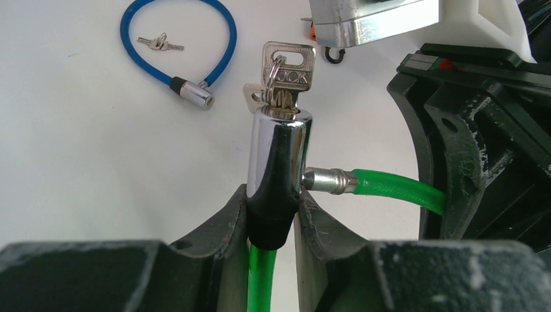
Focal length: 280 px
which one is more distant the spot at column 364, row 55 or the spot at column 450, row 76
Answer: spot at column 364, row 55
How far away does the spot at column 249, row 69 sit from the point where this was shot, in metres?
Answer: 0.43
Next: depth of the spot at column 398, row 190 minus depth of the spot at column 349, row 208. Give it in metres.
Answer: -0.21
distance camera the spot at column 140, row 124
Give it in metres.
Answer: 0.36
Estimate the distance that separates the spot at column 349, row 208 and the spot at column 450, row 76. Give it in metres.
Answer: 0.25
